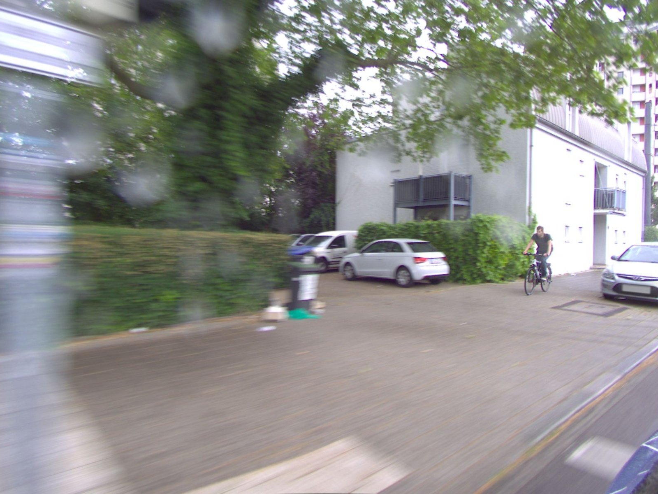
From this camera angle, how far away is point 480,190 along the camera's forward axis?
1614 centimetres

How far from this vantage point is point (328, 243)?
57.2 ft

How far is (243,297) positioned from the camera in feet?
23.4

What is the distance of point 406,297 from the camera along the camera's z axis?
32.0 feet

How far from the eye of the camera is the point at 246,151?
7903 mm

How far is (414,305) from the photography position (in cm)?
871

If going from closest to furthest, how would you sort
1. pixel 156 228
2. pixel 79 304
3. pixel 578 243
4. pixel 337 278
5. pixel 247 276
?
pixel 79 304 → pixel 156 228 → pixel 247 276 → pixel 337 278 → pixel 578 243

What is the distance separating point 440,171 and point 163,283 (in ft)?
46.2

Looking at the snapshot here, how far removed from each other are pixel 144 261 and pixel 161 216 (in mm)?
1834

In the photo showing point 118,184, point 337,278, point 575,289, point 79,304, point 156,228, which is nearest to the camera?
point 79,304

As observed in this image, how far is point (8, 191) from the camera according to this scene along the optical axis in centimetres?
1431

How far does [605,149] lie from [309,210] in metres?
15.2

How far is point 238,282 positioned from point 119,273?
6.35 ft

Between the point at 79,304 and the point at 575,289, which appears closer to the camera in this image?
the point at 79,304

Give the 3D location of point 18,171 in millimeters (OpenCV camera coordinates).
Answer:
(-11670, -2725, 15270)

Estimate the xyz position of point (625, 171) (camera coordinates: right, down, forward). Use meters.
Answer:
(16.48, -4.06, 22.71)

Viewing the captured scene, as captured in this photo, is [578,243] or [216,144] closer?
[216,144]

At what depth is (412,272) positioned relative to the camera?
39.1 ft

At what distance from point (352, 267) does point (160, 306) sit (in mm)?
8501

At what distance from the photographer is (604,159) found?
20312 millimetres

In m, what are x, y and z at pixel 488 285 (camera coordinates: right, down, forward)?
(4.62, 1.08, 11.86)

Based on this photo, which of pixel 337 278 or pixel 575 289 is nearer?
pixel 575 289

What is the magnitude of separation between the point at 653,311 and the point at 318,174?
52.5 ft
